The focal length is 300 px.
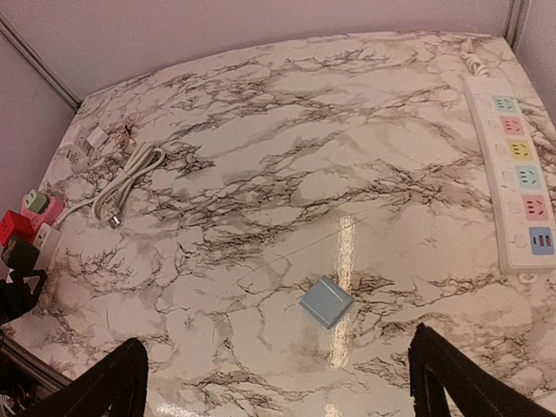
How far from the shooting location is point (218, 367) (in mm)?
317

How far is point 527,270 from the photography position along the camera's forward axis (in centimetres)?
24.2

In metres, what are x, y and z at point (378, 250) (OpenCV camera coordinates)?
(0.124, 0.051, 0.329)

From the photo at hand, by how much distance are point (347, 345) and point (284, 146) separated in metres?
0.285

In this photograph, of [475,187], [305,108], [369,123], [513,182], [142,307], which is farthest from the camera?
[305,108]

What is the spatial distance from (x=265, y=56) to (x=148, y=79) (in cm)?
31.7

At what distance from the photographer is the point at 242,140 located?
0.467m

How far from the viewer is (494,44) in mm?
419

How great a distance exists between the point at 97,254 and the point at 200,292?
0.731ft

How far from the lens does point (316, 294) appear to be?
0.989ft

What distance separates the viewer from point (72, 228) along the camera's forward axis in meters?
0.505

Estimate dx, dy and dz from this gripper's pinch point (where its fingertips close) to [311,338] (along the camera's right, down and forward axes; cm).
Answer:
(4.3, 9.3, 21.3)

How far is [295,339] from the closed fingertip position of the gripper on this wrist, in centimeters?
23.8

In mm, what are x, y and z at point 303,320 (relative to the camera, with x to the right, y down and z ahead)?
(37, 127, 318)

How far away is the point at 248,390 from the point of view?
29.5 cm

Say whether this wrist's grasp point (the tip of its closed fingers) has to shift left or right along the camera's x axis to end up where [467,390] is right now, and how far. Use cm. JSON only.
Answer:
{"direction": "right", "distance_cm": 5.1}

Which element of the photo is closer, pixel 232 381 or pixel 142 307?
pixel 232 381

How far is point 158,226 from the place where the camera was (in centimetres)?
43.8

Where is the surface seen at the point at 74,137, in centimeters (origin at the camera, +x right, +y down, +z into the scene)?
(-43.6, -15.3, 55.7)

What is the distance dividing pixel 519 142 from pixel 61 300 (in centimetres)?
76.4

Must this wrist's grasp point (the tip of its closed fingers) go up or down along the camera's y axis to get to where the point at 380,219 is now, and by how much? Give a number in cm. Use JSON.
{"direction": "up", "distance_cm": 3.6}

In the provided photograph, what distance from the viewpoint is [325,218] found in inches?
14.44

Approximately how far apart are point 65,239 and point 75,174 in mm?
168

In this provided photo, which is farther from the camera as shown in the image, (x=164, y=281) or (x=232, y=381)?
(x=164, y=281)

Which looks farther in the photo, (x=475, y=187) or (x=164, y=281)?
(x=164, y=281)

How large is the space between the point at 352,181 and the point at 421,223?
0.105m

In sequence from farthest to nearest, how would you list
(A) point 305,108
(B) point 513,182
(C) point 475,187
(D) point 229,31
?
(D) point 229,31 > (A) point 305,108 > (C) point 475,187 > (B) point 513,182
